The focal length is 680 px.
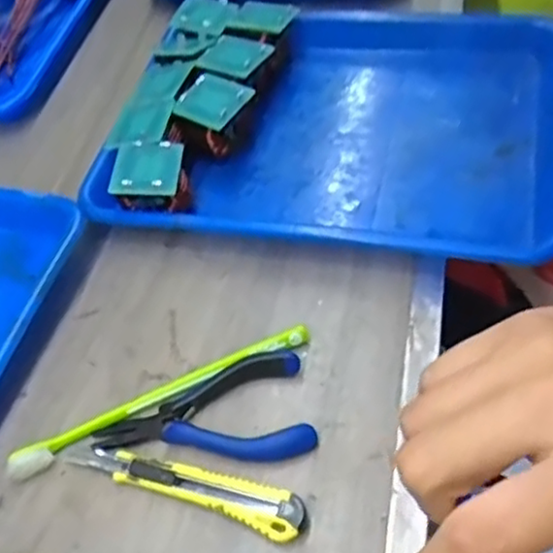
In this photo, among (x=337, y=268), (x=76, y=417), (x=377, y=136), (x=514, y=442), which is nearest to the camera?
(x=514, y=442)

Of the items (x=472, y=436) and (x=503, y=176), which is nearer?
(x=472, y=436)

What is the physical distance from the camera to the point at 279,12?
0.568 meters

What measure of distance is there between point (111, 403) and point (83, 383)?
2.5 cm

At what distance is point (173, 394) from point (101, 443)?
1.94 inches

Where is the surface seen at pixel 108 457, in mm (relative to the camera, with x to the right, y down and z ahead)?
(-95, 103, 380)

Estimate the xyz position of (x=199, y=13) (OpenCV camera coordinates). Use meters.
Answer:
(-0.065, -0.221, 0.576)

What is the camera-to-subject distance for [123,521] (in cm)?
36.5

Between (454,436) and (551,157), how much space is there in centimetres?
33.9

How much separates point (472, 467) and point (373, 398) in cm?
21.5

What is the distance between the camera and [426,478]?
17.8 centimetres

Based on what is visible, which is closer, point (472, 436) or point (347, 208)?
point (472, 436)

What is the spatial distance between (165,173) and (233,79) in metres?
0.115

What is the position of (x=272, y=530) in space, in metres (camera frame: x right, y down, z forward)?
(-0.002, 0.129, 0.340)

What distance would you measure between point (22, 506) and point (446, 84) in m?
0.444

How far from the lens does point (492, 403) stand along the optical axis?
0.597 ft

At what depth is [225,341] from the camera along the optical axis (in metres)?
0.427

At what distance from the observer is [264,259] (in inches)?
18.35

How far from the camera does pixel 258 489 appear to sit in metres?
0.354

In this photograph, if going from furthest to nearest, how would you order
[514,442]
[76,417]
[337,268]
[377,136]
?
[377,136] > [337,268] > [76,417] > [514,442]

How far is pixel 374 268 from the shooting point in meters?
0.446

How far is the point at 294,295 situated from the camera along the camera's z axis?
448 millimetres

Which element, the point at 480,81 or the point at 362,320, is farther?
the point at 480,81
